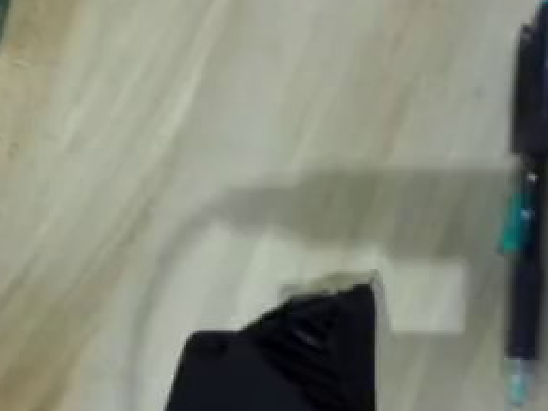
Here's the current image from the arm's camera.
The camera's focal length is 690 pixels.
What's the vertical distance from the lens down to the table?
25.6 cm

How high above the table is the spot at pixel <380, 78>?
0.0 cm

